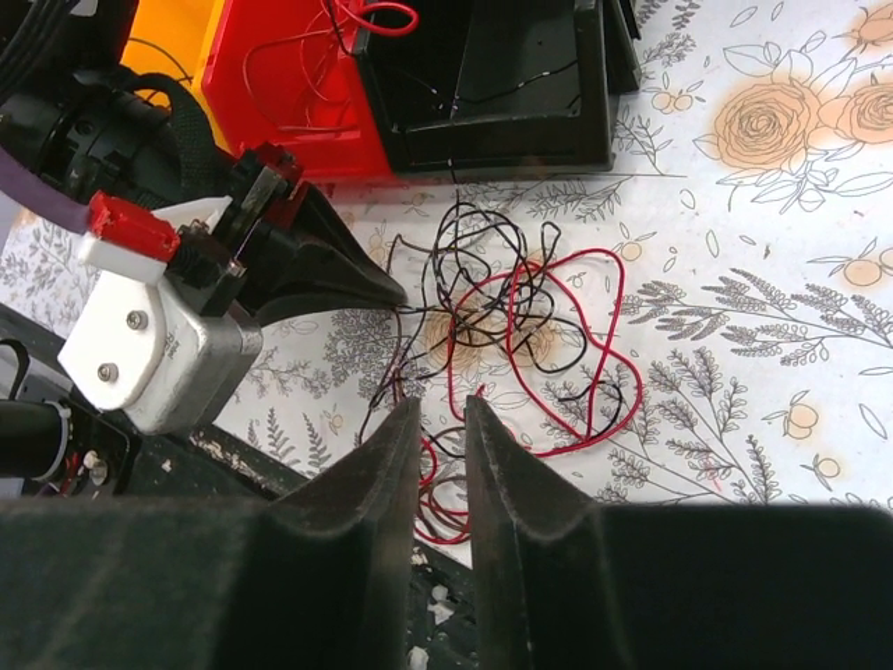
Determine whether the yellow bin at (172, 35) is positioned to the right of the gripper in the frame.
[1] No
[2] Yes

1

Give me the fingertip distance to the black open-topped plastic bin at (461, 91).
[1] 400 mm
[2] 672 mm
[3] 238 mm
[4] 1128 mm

3

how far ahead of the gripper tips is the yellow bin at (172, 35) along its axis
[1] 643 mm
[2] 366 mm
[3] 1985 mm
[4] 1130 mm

2

